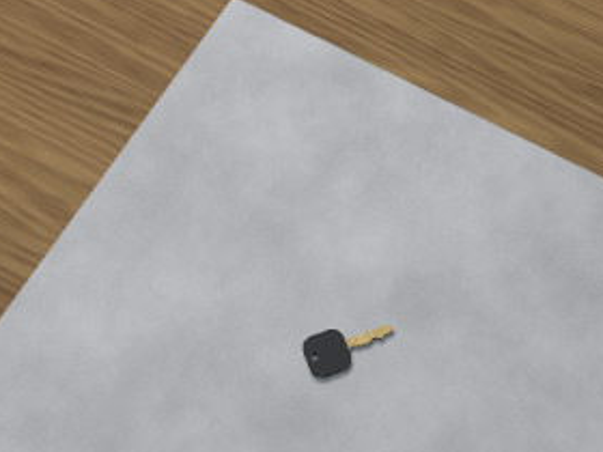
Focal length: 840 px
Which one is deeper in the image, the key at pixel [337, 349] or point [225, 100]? point [225, 100]
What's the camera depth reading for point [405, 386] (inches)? 16.9 inches
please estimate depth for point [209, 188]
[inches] 18.8 inches
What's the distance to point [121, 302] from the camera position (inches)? 17.8 inches
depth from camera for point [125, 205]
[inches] 18.7 inches
